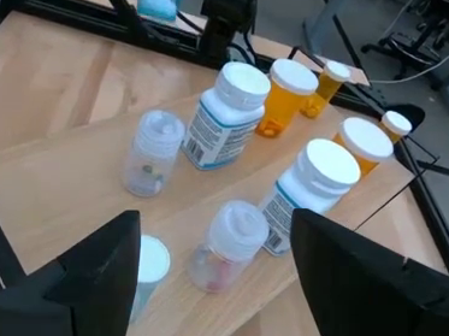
Keeping the white cap near <291, 75> where it is, which way must the small white-capped bottle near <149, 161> be moved to reach it, right or left?
=> right
Going by the picture alone, is the small white-capped bottle up or down from the white cap near <291, 75>? One word.
=> down
Quick check: is the white cap near <291, 75> narrow enough for fingers that open to 7.2 centimetres? Reply YES or NO.
=> YES
I'm curious, is the small white-capped bottle narrower than 6 centimetres? Reply YES or NO.
=> YES
